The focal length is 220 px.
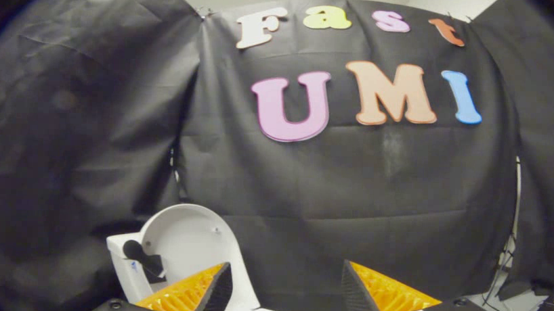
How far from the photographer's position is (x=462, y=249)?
561 mm

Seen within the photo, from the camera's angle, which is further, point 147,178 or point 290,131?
point 290,131

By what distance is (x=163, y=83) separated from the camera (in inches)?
30.00

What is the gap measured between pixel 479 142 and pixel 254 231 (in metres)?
1.000

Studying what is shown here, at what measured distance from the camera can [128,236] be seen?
16.68 inches

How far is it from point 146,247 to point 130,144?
43.5 cm

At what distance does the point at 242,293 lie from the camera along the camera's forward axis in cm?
51.8

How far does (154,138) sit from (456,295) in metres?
1.443

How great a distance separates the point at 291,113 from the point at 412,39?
0.735m

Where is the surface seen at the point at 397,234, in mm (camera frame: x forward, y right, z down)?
(643, 417, 305)

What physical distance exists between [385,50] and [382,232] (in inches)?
33.39

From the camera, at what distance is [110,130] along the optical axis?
0.573m

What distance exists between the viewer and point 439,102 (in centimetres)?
68.9

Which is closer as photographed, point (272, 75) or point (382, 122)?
point (382, 122)

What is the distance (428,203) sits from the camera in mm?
639

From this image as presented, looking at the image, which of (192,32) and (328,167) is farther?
(192,32)

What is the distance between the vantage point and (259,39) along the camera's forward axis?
0.893 metres

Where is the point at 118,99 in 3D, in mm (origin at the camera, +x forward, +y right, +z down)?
(594, -539, -238)

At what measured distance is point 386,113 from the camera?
2.367 ft

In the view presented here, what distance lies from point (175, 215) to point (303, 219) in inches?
16.88

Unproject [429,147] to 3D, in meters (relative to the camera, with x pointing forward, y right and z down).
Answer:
(0.673, 0.551, -0.050)
